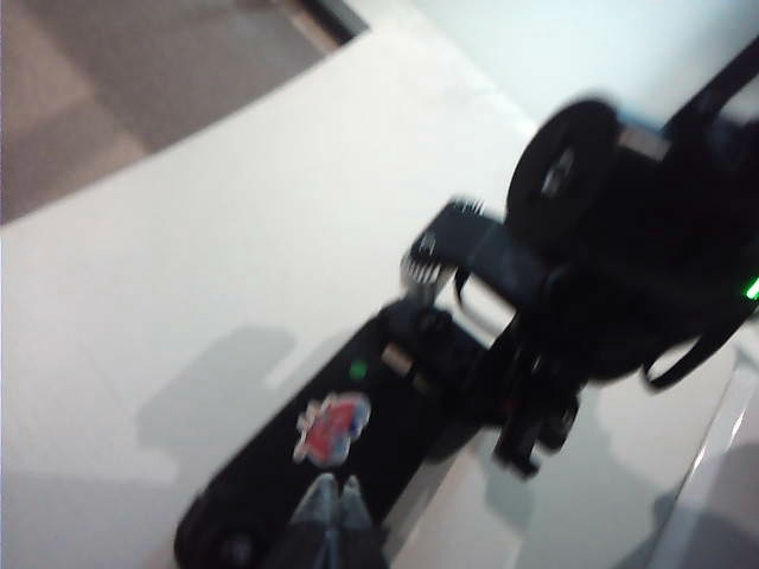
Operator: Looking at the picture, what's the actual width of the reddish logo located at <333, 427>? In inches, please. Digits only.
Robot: 1.4
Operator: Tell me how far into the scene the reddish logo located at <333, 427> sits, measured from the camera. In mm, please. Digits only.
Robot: 308
